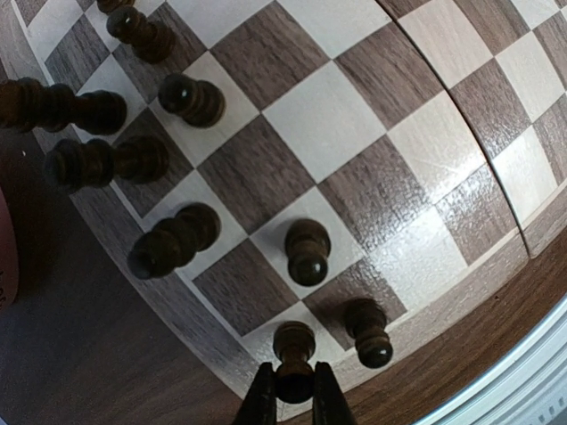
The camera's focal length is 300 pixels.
Q: Say the depth of the spot at pixel [335, 411].
A: 6.3 cm
Q: Distance from camera to the spot at pixel [84, 197]: does it exceed 7.9 cm?
A: Yep
Q: What's the depth of the spot at pixel [421, 139] in this frame?
A: 9.4 cm
Q: Estimate the distance between the camera and the spot at pixel [209, 77].
A: 9.5 cm
Q: Report the point-to-point distance between the spot at pixel [209, 77] and the spot at pixel [421, 139].
A: 7.6 cm
Q: Estimate the camera's range to the spot at pixel [125, 106].
A: 9.8 cm
Q: distance from the spot at pixel [125, 250] to the spot at pixel [84, 197]?
A: 2.9 cm
Q: Along the viewing direction, how far away is the spot at pixel [125, 250]?
A: 11.0 cm
